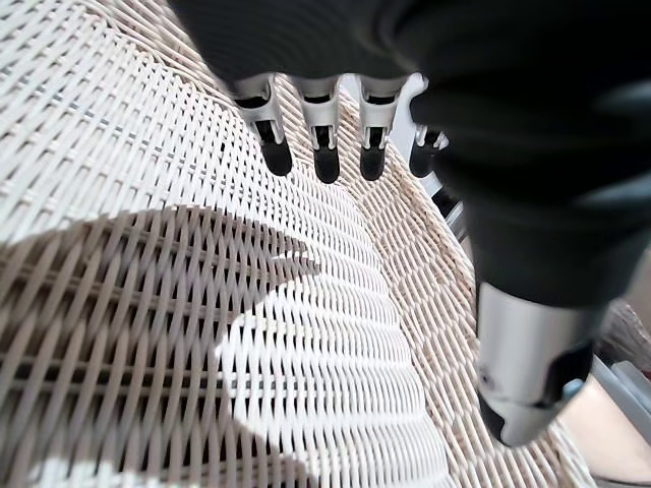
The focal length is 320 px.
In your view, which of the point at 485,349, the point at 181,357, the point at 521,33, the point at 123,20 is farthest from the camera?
the point at 123,20

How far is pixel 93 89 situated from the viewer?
13.8cm

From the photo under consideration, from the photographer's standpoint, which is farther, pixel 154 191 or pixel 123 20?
pixel 123 20

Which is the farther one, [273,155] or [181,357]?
[273,155]

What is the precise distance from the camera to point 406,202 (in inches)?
10.88

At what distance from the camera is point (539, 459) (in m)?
0.162

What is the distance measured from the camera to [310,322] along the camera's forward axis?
0.158 meters

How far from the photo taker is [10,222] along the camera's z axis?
0.088 metres

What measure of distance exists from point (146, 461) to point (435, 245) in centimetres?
21.6

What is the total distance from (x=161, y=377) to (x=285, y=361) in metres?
0.050

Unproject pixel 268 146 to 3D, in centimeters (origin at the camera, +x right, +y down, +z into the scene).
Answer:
(-2.7, -4.9, 13.4)

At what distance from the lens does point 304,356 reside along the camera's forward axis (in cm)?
14.2

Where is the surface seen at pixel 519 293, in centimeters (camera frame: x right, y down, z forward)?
(3.4, 0.6, 5.8)

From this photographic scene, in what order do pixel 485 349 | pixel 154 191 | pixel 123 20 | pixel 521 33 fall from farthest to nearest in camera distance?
pixel 123 20
pixel 154 191
pixel 485 349
pixel 521 33

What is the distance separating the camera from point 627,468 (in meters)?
0.276

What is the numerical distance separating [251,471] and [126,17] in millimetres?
229

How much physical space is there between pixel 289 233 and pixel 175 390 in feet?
0.361

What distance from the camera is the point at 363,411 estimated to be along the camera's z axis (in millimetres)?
150

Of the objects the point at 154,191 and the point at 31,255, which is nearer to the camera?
the point at 31,255

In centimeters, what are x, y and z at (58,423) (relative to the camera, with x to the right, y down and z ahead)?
(-6.4, 3.8, 7.4)

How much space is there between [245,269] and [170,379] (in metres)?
0.059

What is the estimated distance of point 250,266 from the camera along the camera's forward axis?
149mm
